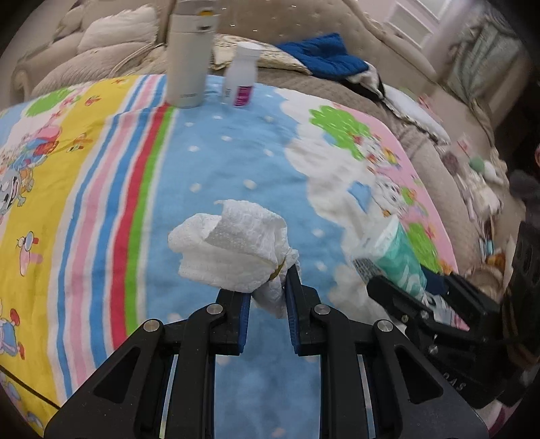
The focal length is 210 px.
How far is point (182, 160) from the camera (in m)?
0.20
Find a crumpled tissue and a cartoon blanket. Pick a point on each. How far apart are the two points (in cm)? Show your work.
Crumpled tissue: at (236, 251), depth ≈ 8.4 cm
Cartoon blanket: at (209, 159), depth ≈ 20.8 cm
Difference across the image ≈ 9.2 cm
Depth difference = 20.8 − 8.4 = 12.4 cm
Straight-line distance = √(difference across the image² + depth difference²) = √(9.2² + 12.4²) = 15.4 cm
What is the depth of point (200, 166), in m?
0.20
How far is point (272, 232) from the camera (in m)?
0.10
